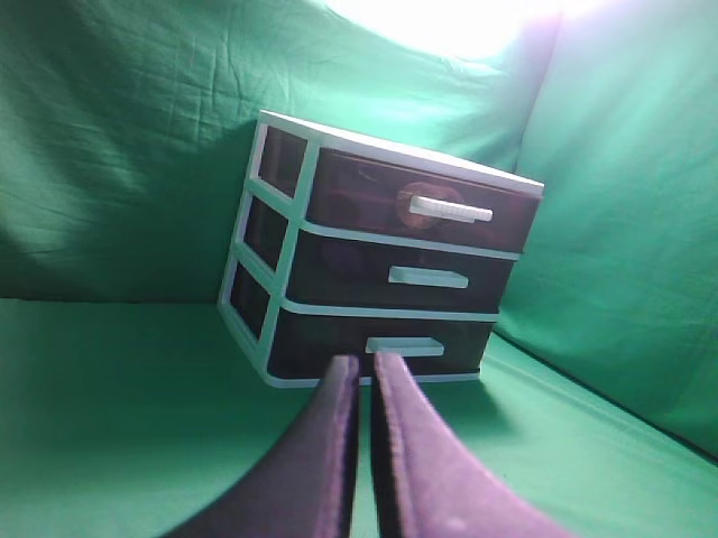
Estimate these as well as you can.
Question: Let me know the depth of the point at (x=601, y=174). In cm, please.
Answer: 87.0 cm.

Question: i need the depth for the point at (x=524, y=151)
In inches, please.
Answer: 39.3 in.

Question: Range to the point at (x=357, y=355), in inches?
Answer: 27.3 in.

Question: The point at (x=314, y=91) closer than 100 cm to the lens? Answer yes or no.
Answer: Yes.

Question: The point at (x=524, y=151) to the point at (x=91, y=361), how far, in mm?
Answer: 771 mm.

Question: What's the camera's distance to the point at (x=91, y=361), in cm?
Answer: 58.1 cm.

